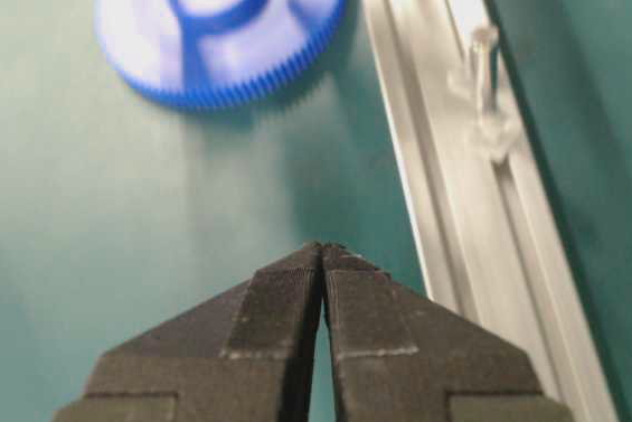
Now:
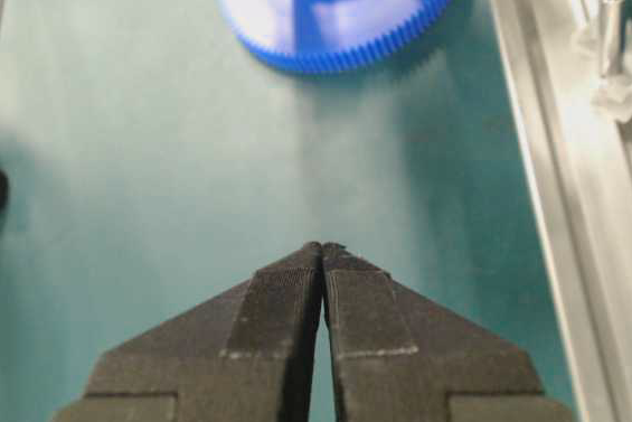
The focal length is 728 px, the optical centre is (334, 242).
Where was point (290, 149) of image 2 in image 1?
[175, 186]
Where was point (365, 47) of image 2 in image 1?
[250, 82]
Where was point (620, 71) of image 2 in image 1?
[493, 109]
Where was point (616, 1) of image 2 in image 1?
[483, 46]
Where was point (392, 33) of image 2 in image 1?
[276, 67]
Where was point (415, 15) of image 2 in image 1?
[300, 49]
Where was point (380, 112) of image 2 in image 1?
[266, 148]
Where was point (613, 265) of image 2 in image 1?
[491, 299]
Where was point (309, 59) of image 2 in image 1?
[195, 95]
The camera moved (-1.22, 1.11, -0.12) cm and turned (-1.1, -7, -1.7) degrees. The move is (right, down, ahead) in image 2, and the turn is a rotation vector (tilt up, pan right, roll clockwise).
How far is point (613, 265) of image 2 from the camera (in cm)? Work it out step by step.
In image 1: (491, 299)
Lens distortion: small
Without the rotation = (491, 299) rotated by (1.1, 7, 1.7) degrees = (585, 293)
Shift in x = 585 - 613 = -28 px
Pixels from centre = 585 - 334 = 251 px
Depth = (focal length * move right - pixels from centre * move ahead) / shift = (728 * (-1.22) - 251 * (-0.12)) / (-28) = (-888.16 - (-30.12)) / (-28) = -858.04 / (-28) = 30.6 cm
